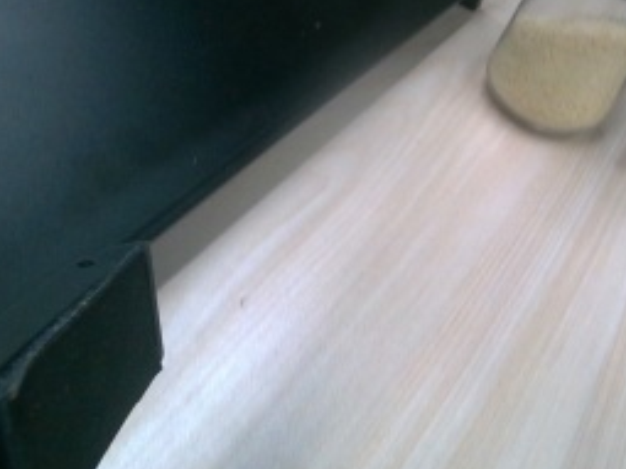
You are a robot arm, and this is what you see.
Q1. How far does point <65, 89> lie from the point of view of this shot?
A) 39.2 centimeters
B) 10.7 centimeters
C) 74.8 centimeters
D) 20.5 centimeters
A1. D

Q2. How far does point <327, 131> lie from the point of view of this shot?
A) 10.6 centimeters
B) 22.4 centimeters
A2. B

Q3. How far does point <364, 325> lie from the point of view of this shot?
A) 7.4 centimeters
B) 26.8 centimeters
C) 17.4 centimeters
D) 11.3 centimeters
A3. C

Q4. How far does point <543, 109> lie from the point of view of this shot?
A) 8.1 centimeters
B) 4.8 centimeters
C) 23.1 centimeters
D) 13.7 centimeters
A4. C

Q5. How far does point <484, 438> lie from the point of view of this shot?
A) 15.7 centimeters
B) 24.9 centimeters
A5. A

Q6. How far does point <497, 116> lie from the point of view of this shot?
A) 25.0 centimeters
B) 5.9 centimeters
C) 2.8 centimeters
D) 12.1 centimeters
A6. A

